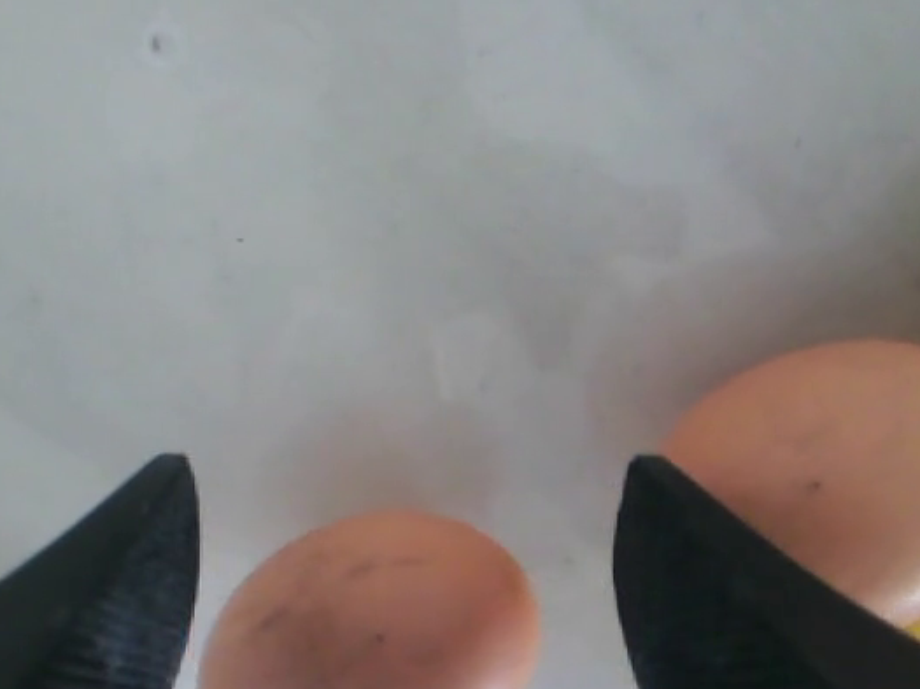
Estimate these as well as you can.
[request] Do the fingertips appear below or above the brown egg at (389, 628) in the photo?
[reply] above
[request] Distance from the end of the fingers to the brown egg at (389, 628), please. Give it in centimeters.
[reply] 1.8
